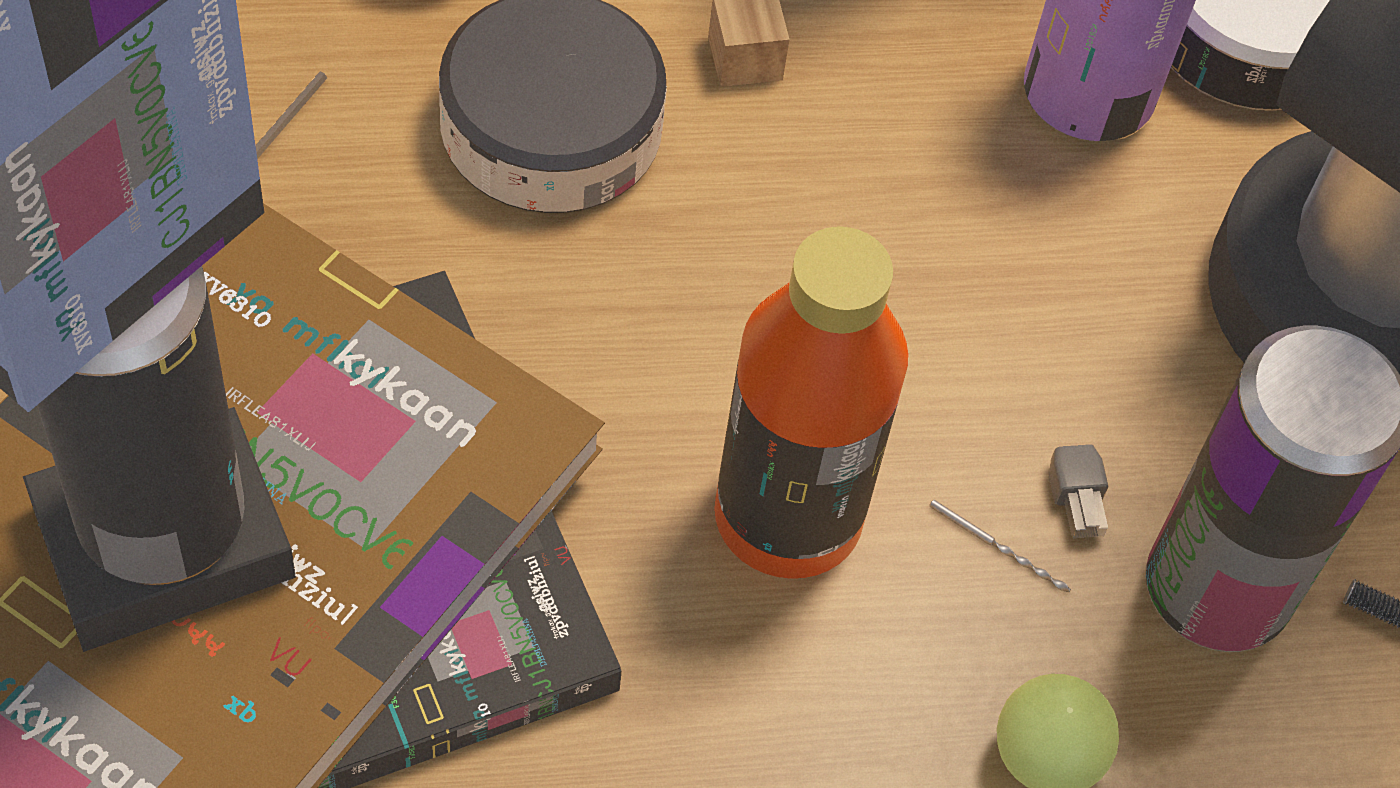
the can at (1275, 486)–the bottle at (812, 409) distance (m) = 0.144
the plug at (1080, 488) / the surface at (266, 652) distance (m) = 0.288
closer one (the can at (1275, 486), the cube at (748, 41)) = can
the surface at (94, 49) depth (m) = 0.569
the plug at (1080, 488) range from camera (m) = 0.865
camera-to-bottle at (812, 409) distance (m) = 0.758
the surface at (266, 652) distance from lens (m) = 0.784
